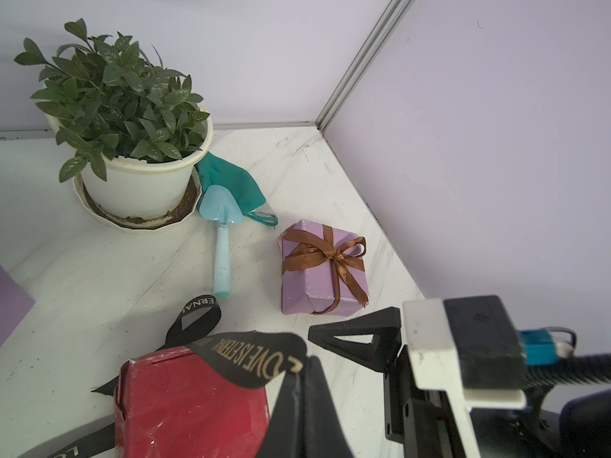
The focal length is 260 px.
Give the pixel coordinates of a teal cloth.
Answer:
(233,178)

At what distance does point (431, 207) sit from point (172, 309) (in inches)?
23.45

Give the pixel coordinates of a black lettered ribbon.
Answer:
(252, 356)

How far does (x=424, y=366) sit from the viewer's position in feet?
0.396

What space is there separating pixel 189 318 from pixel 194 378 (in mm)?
107

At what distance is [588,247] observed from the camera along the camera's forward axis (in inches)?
18.09

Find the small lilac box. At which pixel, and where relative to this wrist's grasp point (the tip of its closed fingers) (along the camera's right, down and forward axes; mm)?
[319,273], offset (22, 17, 317)

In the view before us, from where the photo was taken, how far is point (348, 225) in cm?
62.6

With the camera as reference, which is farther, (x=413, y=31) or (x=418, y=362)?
(x=413, y=31)

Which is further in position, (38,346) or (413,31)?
(413,31)

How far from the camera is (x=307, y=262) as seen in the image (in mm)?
406

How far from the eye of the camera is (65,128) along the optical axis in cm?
23.6

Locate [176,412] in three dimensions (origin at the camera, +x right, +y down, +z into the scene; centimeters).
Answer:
(-12.6, 16.7, 25.3)

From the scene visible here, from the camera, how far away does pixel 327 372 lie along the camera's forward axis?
429 mm

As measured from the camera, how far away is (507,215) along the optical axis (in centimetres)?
53.5

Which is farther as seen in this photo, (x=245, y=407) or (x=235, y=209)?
(x=235, y=209)

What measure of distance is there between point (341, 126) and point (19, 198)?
687 millimetres

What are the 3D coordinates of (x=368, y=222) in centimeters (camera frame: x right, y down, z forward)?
(16.5, -1.6, 66.9)

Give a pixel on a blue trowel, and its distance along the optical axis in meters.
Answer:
(220, 246), 0.409 meters

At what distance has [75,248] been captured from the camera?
337mm

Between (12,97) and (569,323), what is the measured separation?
0.997 meters
